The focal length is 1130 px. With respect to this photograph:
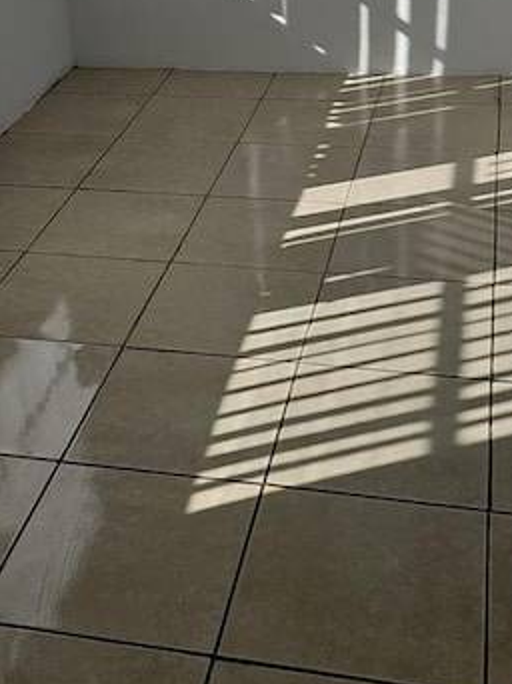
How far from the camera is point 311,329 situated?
268cm

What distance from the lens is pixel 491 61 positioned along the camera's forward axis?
4073mm

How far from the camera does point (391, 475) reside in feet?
7.26

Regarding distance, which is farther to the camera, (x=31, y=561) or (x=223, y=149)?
(x=223, y=149)

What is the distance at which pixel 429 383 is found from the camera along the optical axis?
8.14ft

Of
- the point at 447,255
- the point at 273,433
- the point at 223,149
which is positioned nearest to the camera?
the point at 273,433

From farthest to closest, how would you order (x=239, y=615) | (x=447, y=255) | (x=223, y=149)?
(x=223, y=149) → (x=447, y=255) → (x=239, y=615)

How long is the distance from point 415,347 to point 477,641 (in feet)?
2.84

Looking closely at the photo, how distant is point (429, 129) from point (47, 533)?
2161 millimetres

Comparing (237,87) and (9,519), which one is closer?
(9,519)

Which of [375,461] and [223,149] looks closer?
[375,461]

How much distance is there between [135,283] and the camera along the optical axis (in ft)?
9.46

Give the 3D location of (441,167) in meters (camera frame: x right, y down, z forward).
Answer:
(0.57, -0.54, 3.46)

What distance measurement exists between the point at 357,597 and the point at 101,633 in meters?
0.43

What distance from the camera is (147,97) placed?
13.3 ft

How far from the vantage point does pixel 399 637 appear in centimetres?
187

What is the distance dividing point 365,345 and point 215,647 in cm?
94

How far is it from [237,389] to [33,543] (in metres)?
0.60

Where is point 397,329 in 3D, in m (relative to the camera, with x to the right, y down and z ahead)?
(0.33, -0.03, 2.67)

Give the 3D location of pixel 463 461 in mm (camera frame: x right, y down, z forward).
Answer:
(396, 224, 2245)

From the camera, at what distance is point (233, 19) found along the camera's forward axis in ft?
13.6

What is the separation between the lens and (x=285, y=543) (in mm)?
2061

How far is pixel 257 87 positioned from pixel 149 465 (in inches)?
86.8
